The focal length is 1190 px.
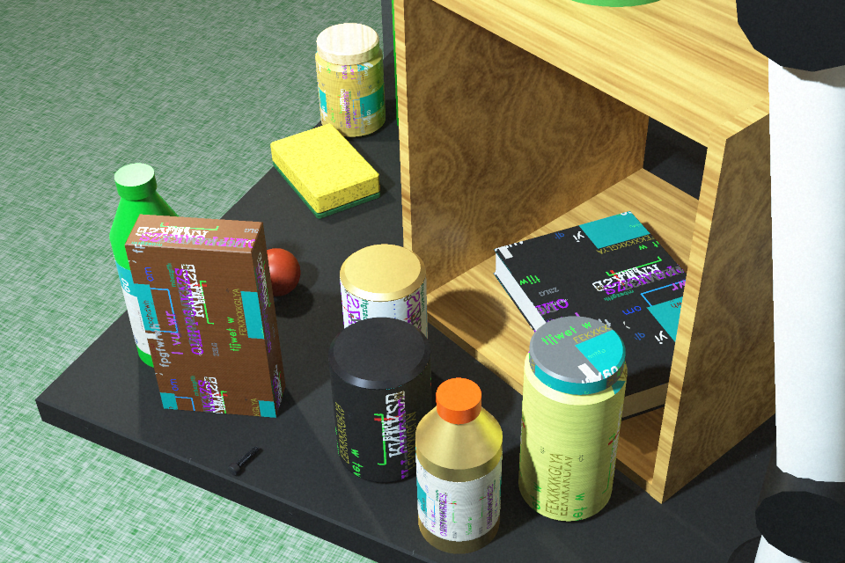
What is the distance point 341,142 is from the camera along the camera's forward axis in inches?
47.16

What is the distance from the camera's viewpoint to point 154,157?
2658mm

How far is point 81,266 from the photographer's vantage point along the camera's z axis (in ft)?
7.803

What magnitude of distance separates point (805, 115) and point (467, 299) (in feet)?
1.707

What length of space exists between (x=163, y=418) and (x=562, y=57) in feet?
1.456

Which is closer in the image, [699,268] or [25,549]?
[699,268]

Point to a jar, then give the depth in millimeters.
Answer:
(571, 417), 792 millimeters

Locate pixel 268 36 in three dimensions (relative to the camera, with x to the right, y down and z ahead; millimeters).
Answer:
(-396, -633, 3060)

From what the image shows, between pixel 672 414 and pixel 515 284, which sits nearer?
pixel 672 414

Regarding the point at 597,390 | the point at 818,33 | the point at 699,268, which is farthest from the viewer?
the point at 597,390

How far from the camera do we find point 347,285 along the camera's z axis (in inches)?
35.18

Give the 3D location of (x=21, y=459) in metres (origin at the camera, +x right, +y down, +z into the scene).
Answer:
(-0.676, 0.300, 1.998)

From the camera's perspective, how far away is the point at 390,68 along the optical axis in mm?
1359

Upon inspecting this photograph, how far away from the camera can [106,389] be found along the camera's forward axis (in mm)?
983

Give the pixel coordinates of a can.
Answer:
(379, 396)

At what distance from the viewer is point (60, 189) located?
2575 millimetres

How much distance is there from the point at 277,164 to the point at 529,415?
489mm

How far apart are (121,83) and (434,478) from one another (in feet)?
7.577

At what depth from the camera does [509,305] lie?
1.034 meters
